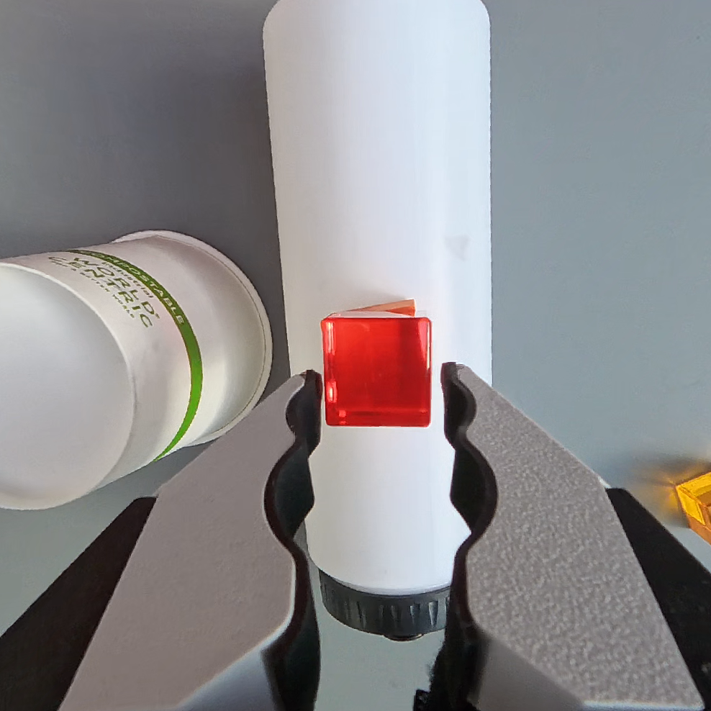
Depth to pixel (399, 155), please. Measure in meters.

Around 0.171 m.

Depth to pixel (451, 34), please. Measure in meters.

Around 0.170 m.

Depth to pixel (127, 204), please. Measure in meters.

Around 0.250 m.

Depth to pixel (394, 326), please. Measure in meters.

Around 0.140 m.

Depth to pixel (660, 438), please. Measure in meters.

Around 0.249 m.

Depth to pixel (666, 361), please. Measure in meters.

Around 0.245 m.

